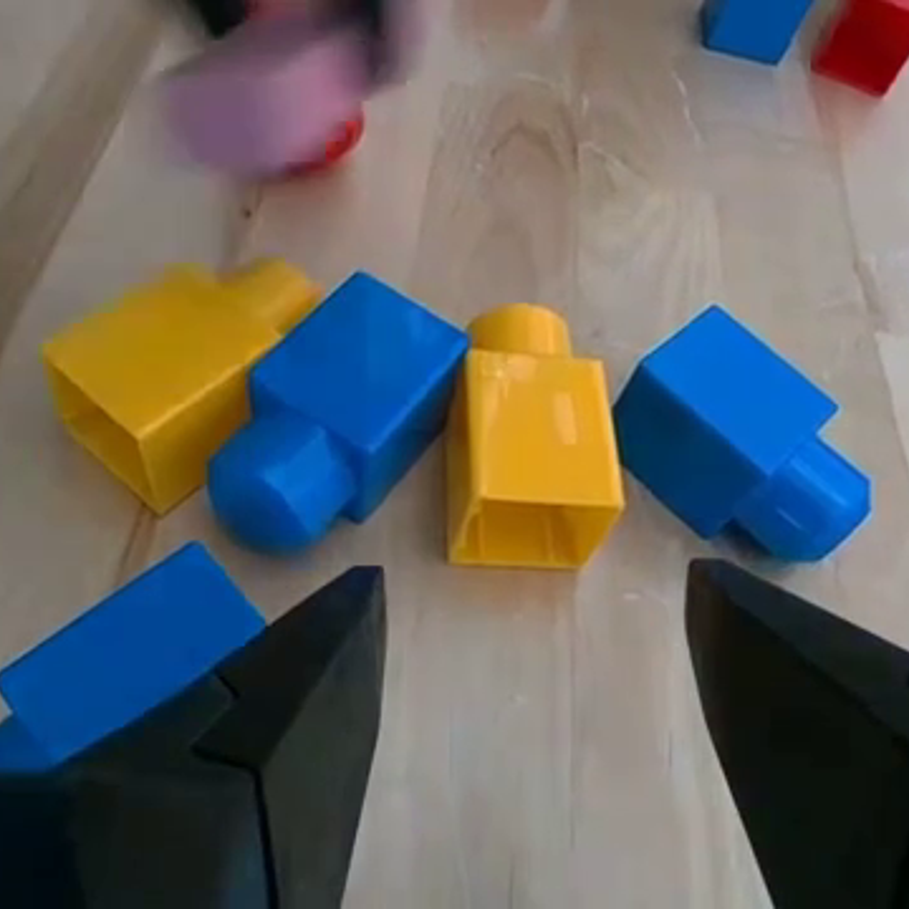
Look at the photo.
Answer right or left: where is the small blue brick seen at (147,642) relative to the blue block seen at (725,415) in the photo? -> Left.
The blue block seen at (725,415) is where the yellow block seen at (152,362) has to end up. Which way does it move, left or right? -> Right.
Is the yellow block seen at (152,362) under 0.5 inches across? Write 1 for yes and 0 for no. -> 0
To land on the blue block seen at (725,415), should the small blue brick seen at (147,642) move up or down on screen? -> Up.
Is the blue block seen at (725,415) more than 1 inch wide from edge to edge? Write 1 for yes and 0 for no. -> 1
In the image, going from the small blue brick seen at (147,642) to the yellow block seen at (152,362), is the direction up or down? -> Up.
